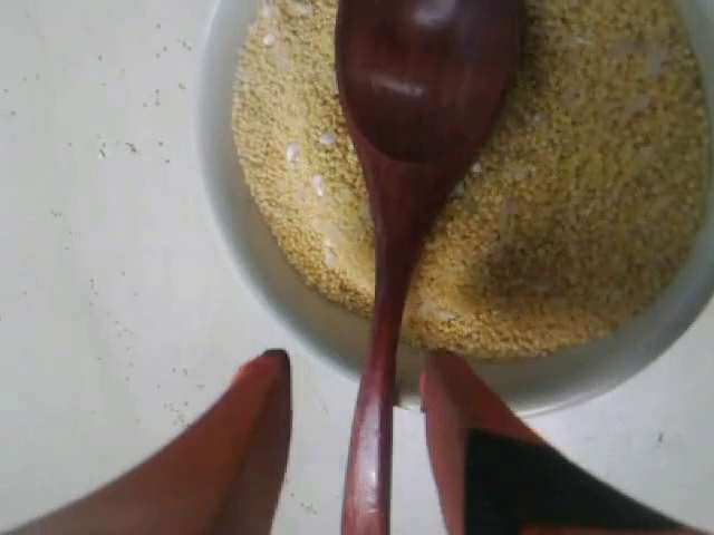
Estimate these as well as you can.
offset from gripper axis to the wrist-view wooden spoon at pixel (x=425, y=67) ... right: 1.2 cm; up: 6.6 cm
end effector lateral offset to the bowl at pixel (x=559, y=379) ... right: 4.3 cm
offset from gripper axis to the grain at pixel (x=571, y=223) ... right: 4.4 cm; up: 3.5 cm
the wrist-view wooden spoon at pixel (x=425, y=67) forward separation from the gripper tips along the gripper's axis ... 1.5 cm
